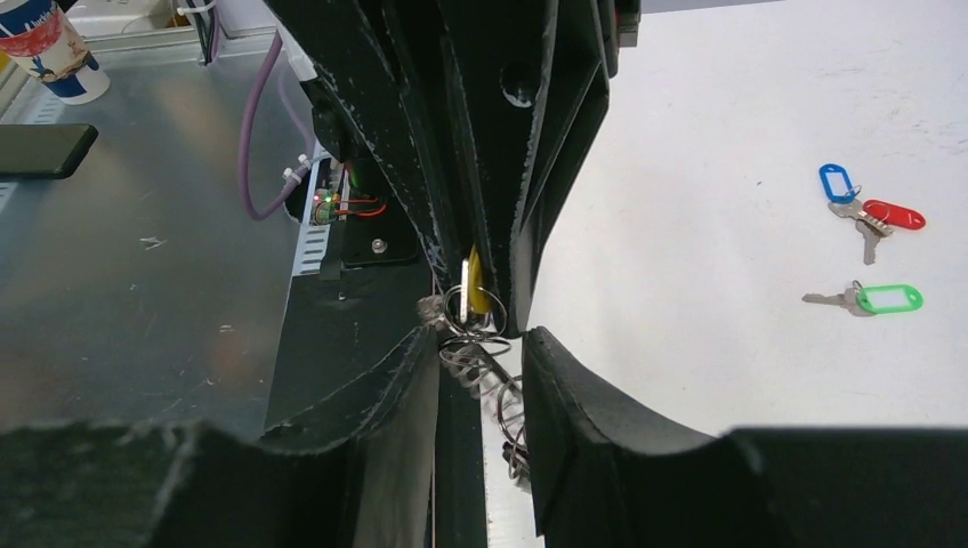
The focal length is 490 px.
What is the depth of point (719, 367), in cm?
36.9
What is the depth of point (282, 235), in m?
0.472
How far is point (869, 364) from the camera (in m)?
0.361
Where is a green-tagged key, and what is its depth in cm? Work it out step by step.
Location: (881, 299)
Edges: (856, 296), (922, 301)
Span in pixels = √((922 − 856)² + (301 − 296)²) = 66 px
True span ≈ 5.0 cm
Depth = focal length × true span / span in pixels = 490 × 5.0 / 66 = 37.1 cm
